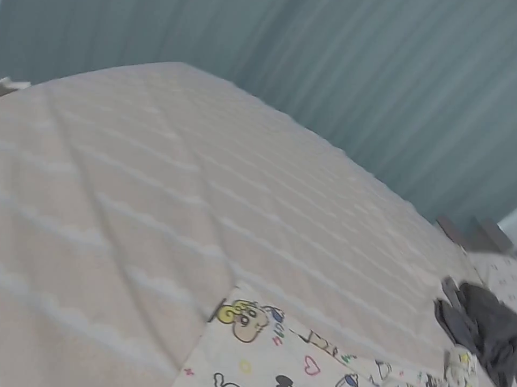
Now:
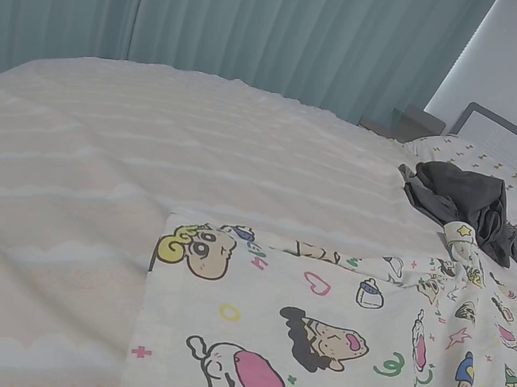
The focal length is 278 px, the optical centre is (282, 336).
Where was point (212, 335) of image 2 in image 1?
[229, 377]
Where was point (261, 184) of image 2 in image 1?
[309, 273]
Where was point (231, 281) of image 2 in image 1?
[254, 347]
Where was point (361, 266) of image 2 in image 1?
[352, 363]
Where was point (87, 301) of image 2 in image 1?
[166, 325]
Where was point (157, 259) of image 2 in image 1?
[216, 318]
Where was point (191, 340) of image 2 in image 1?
[217, 375]
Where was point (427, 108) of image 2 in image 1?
[502, 225]
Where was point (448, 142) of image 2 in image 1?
[508, 263]
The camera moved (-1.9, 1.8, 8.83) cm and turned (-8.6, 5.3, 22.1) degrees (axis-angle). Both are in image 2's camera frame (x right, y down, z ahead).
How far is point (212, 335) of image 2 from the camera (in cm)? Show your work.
Same point in image 1: (229, 377)
Lens distortion: small
Corrected for the turn = (229, 377) rotated by (8.6, -5.3, -22.1) degrees = (215, 358)
Shift in y = 358 − 335 = 23 px
Pixels from centre = 358 − 336 = 22 px
Depth = (focal length × move down − pixels from centre × move ahead) / shift = (278 × 1.8 − 22 × 8.83) / 23 = (500.4 − 194.26) / 23 = 306.14 / 23 = 13.3 cm
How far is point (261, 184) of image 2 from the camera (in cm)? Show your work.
Same point in image 1: (309, 273)
Lens distortion: too large to triangulate
Depth ≈ 27.4 cm
